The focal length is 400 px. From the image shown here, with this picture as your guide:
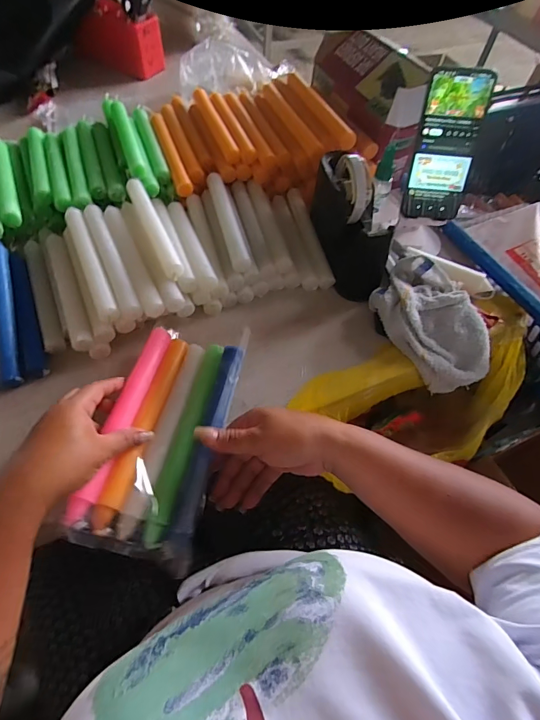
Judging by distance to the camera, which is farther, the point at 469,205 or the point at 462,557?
the point at 469,205

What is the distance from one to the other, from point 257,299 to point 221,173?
0.216m

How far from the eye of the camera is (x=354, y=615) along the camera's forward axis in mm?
223

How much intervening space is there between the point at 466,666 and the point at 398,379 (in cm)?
31.3

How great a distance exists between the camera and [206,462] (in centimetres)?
38.2

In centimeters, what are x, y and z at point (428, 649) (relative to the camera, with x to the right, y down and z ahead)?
(8.2, 15.0, 20.5)

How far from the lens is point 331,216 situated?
0.540 meters

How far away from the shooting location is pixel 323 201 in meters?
0.554

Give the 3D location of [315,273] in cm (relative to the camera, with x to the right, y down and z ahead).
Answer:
(6.1, -11.7, 53.5)

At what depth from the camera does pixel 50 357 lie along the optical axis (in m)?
0.446

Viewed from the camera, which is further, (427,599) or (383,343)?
(383,343)

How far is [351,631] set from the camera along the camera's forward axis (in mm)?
215

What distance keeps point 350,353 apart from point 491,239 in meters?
0.377

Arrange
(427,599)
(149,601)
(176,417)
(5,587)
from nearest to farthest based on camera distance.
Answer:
(427,599) < (5,587) < (176,417) < (149,601)

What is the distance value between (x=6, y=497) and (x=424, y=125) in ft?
1.865

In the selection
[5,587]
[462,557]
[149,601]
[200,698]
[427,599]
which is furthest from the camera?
[149,601]

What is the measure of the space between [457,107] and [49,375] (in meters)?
0.566

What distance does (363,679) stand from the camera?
19.4 cm

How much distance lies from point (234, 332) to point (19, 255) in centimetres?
31.6

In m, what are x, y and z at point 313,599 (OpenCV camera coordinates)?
(0.026, 0.145, 0.240)

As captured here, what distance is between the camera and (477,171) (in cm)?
92.4

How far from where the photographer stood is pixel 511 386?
1.798 ft

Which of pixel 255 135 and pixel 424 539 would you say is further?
pixel 255 135
